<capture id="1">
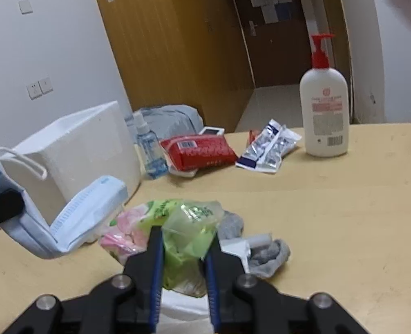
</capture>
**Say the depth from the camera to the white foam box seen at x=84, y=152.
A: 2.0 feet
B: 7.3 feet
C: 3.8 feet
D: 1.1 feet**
D: 1.1 feet

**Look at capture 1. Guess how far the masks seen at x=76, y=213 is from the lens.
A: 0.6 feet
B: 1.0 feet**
A: 0.6 feet

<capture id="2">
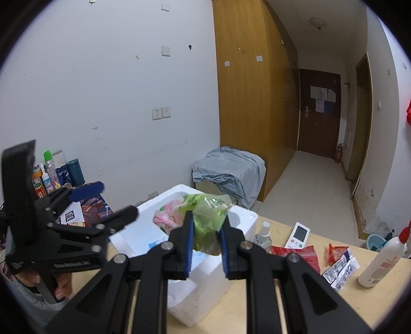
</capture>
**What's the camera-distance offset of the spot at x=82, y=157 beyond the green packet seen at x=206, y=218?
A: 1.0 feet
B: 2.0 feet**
B: 2.0 feet

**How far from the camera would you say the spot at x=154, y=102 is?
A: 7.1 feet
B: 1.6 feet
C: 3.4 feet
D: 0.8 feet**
C: 3.4 feet

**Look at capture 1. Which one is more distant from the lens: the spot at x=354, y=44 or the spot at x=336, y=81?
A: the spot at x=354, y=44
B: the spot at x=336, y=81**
A: the spot at x=354, y=44

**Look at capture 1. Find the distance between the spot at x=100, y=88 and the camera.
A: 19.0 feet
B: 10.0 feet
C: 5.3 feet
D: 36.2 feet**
C: 5.3 feet

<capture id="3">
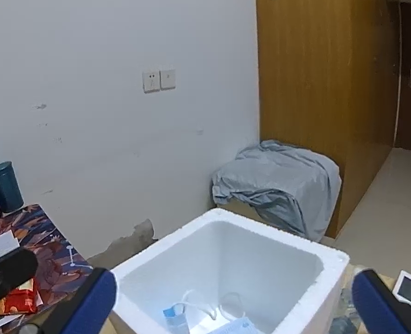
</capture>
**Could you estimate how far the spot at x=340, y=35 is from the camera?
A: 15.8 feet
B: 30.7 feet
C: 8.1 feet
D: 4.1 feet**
D: 4.1 feet

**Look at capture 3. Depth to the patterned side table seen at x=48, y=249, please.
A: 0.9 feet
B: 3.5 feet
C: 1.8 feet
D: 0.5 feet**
C: 1.8 feet

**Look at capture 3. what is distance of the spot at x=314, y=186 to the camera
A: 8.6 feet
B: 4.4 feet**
B: 4.4 feet

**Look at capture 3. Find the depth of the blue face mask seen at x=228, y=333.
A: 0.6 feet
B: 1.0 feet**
B: 1.0 feet

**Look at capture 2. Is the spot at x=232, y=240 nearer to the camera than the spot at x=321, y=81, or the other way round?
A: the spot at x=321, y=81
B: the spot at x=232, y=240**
B: the spot at x=232, y=240

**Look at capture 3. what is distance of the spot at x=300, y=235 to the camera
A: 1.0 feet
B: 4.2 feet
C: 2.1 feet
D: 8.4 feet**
B: 4.2 feet

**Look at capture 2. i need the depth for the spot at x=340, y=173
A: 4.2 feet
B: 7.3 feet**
B: 7.3 feet

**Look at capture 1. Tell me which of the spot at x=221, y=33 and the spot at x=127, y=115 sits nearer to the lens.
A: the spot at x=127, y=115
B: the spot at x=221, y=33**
A: the spot at x=127, y=115

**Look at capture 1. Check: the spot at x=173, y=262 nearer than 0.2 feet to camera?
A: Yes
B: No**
B: No

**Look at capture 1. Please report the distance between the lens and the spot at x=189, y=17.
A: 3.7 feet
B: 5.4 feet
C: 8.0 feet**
B: 5.4 feet

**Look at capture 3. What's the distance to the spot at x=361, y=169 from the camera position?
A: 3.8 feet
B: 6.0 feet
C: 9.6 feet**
B: 6.0 feet

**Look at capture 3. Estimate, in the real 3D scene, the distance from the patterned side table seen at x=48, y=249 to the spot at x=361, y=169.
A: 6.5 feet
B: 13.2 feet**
A: 6.5 feet

